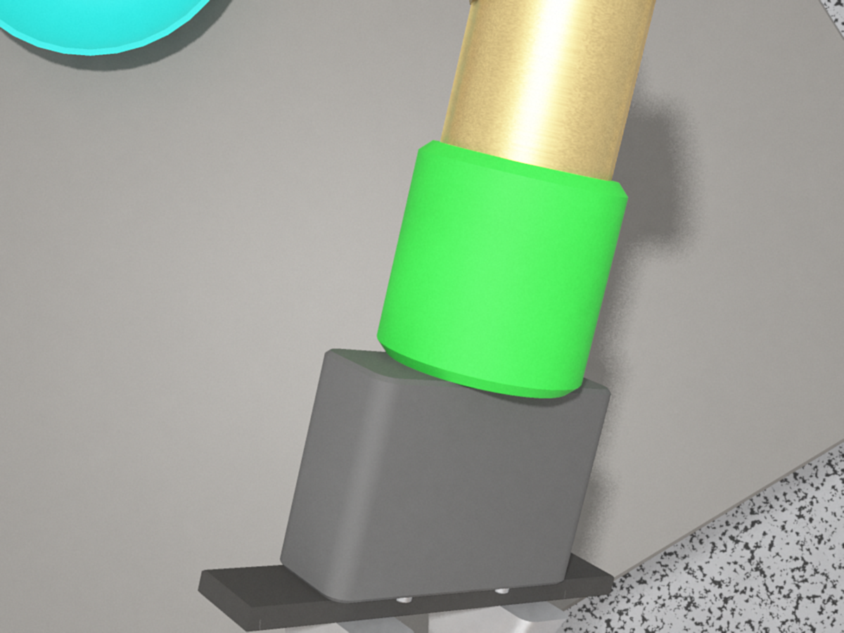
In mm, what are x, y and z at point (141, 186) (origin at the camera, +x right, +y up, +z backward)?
(-149, 69, -695)

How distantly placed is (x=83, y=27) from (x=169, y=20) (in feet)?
0.160

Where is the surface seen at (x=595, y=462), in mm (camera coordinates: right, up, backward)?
(91, -76, -684)

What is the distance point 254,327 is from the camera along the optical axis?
68.9 cm

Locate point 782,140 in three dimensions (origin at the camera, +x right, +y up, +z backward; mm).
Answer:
(192, 94, -697)

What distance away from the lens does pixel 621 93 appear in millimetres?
313

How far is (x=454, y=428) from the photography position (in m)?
0.317

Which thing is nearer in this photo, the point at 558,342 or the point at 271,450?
the point at 558,342

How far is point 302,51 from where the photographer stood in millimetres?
700

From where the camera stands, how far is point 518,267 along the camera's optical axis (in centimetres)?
30.5

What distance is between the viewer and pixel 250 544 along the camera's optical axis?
68.0 centimetres

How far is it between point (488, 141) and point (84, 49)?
0.413 metres

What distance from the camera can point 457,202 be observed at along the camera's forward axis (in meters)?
0.307

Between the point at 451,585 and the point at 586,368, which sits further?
the point at 586,368

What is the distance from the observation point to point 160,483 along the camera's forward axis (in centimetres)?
68.2

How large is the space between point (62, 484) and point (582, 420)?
41.2cm

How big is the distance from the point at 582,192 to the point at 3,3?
1.544 ft

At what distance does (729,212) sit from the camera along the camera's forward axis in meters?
0.694

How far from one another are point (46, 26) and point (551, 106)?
0.451m

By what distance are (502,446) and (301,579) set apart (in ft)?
0.196
